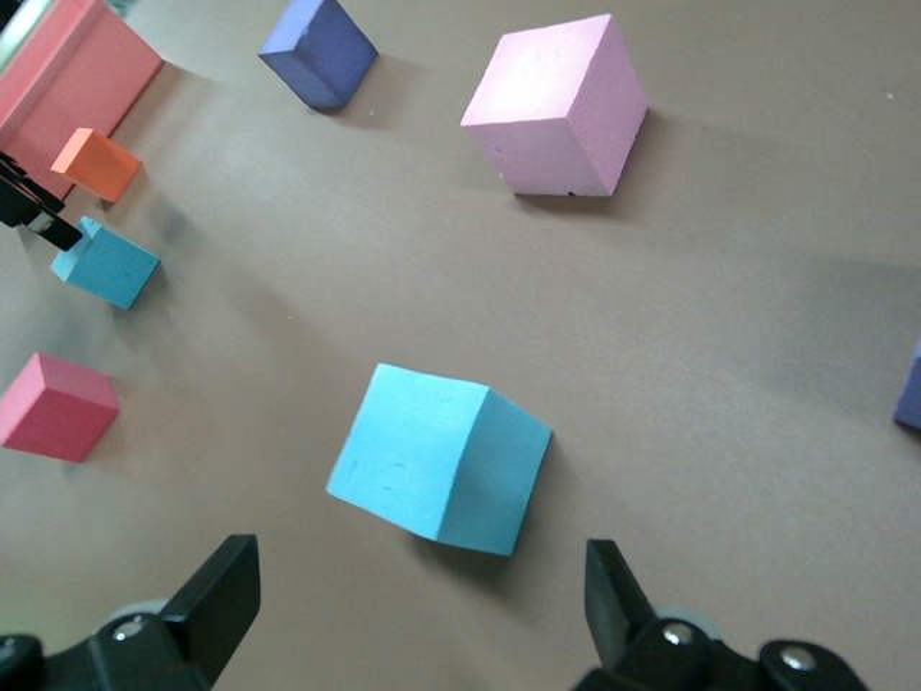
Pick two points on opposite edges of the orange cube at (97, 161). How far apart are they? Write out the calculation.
Actual size ≈ 6.6 cm
Edges: (84, 186), (110, 140)
Size in the image = sqrt((110 - 84)^2 + (186 - 140)^2) = 53 px
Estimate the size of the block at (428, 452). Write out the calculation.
Actual size ≈ 8.3 cm
Edges: (352, 427), (531, 487)
Size in the image = sqrt((531 - 352)^2 + (487 - 427)^2) = 189 px
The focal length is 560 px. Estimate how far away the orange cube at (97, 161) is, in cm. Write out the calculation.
Depth = focal length * actual size / size in the image = 560 * 6.6 / 53 = 69.7 cm
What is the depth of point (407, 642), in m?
0.256
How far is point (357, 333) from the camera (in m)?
0.360
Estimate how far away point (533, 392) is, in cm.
27.4
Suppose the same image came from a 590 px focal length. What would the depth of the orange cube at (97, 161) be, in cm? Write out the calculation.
Depth = focal length * actual size / size in the image = 590 * 6.6 / 53 = 73.5 cm
